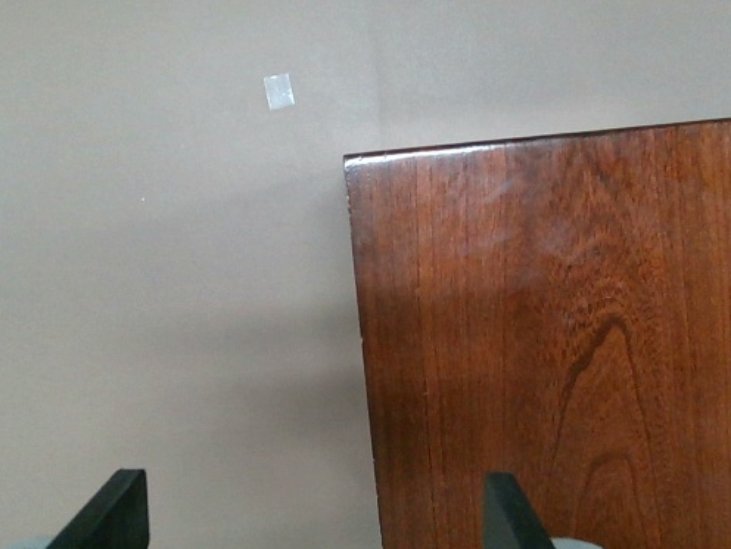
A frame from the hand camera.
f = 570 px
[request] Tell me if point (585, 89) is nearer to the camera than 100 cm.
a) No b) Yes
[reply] b
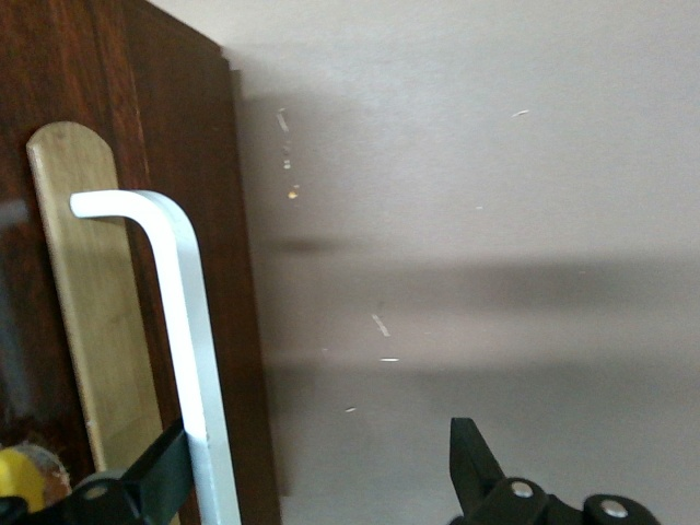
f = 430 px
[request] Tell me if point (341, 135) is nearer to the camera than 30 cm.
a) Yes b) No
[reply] a
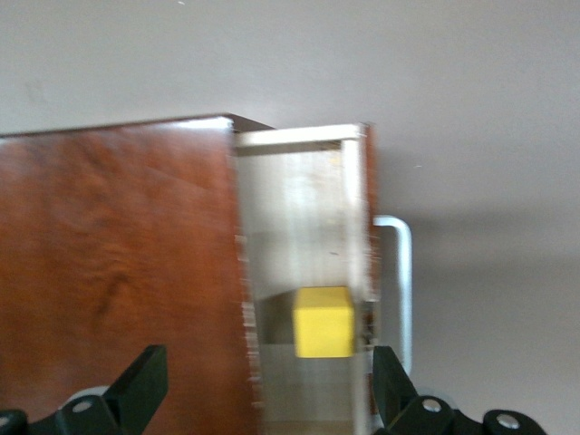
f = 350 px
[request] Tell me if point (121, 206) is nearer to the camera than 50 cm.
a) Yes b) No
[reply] a
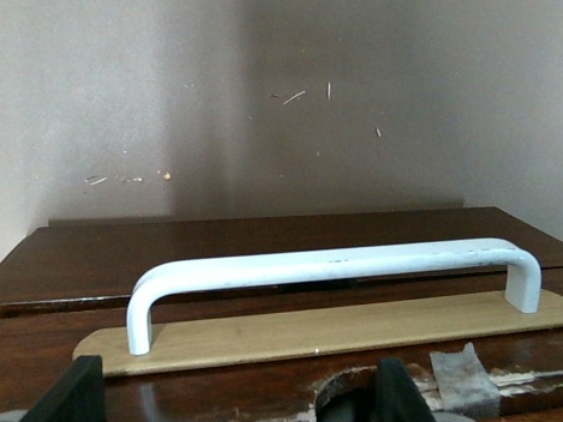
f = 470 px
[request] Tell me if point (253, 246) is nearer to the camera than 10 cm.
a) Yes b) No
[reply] b
